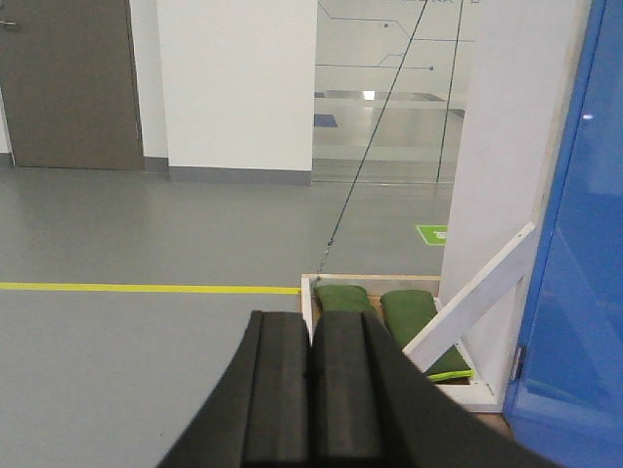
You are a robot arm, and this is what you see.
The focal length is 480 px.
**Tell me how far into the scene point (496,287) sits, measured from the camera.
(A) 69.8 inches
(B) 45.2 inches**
B

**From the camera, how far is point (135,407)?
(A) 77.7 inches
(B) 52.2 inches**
B

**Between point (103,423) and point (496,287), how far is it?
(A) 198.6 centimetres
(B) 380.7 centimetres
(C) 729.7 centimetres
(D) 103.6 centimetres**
D

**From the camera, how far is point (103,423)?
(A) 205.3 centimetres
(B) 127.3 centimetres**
B

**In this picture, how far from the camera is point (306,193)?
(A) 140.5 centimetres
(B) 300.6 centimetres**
B

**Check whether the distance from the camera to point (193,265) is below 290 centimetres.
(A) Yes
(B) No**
A

